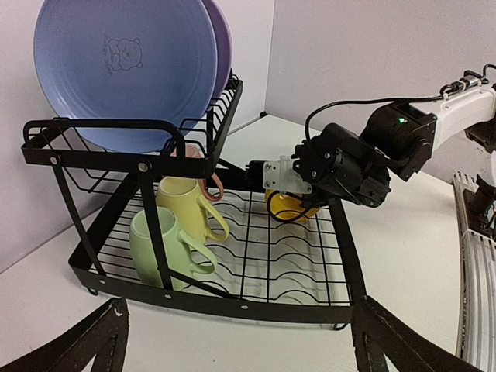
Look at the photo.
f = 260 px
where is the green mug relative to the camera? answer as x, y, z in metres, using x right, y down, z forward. [-0.073, 0.075, 0.310]
